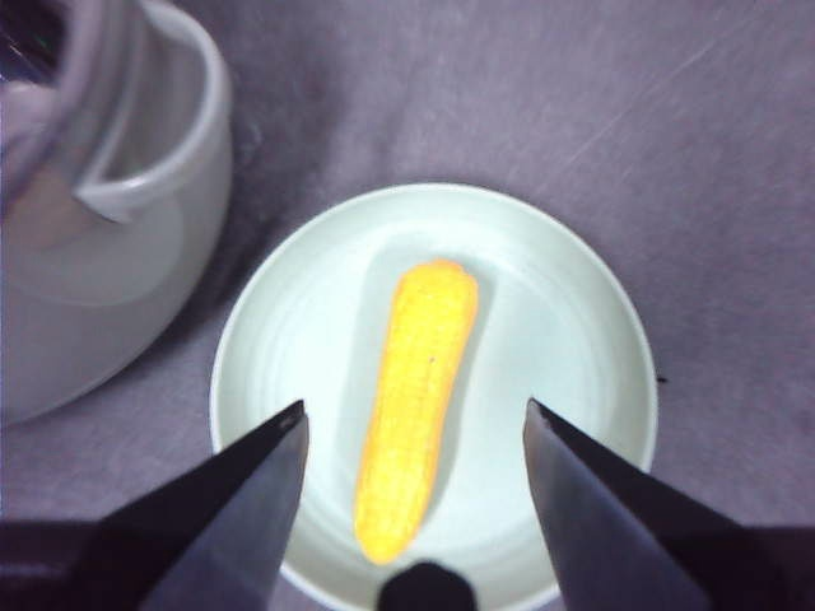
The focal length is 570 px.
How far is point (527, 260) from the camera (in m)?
0.284
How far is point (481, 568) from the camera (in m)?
0.259
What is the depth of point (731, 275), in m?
0.292
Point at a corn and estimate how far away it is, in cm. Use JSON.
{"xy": [415, 401], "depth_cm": 24.2}
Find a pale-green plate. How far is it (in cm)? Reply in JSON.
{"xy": [574, 320], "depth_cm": 27.9}
